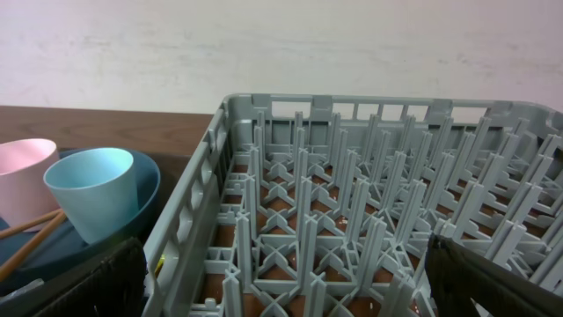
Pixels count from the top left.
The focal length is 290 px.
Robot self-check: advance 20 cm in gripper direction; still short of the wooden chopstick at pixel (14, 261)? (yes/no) No
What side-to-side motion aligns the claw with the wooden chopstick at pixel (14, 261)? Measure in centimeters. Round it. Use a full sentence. The side-to-side move that centers the gripper on the wooden chopstick at pixel (14, 261) is 22 cm left.
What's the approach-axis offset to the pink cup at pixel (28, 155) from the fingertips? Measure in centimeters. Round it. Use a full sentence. Along where the gripper points, the separation between its tips and the pink cup at pixel (28, 155) is 21 cm.
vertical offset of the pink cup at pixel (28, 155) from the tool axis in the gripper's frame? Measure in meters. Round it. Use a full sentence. The up/down offset of the pink cup at pixel (28, 155) from the tool axis, in gripper coordinates, is 0.06 m down.
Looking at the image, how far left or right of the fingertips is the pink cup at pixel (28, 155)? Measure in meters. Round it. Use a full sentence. I need to move sideways to line up with the pink cup at pixel (28, 155), and the move is 0.28 m left.
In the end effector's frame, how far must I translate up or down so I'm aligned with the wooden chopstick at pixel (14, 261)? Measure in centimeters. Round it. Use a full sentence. In the tool frame, the vertical correction needed to align with the wooden chopstick at pixel (14, 261) is 10 cm down.
